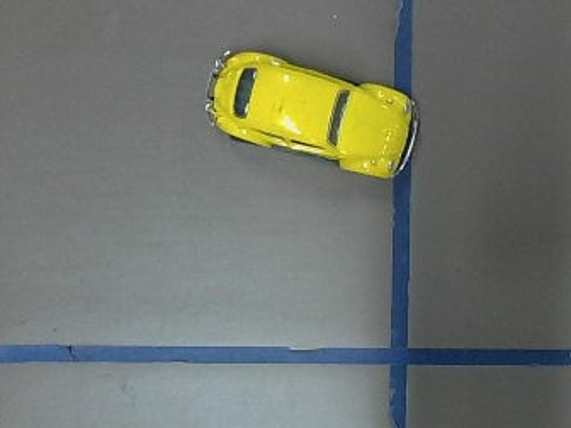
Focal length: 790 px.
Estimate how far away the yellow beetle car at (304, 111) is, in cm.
42.3
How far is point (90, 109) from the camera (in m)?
0.44
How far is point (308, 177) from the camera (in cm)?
44.7
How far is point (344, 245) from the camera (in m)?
0.45
